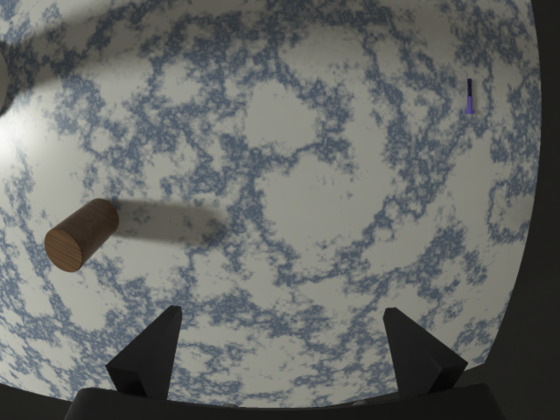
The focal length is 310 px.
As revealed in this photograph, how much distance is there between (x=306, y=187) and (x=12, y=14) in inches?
14.37

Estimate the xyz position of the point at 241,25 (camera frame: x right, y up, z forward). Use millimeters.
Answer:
(-29, 153, 221)

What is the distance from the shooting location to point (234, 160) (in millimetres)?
262

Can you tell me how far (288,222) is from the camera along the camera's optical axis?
0.939 ft

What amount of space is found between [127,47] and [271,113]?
0.468 feet

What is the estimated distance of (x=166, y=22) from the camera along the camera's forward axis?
214mm

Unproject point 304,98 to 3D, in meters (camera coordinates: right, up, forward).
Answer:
(0.021, 0.094, 0.247)

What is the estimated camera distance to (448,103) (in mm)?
254

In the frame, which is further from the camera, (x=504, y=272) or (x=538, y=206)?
(x=538, y=206)

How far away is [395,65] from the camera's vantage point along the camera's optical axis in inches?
9.44

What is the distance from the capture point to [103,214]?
247mm

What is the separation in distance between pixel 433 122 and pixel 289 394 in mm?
387

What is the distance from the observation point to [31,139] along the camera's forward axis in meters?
0.236

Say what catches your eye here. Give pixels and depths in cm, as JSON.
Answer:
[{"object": "bolt", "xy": [469, 98], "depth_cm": 24.6}, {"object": "cylinder", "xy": [80, 234], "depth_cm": 20.6}]

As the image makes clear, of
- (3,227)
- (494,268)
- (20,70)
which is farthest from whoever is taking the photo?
(494,268)

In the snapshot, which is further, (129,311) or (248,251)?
(129,311)

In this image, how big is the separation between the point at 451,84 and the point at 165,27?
0.266 metres

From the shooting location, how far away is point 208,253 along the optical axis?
0.292m
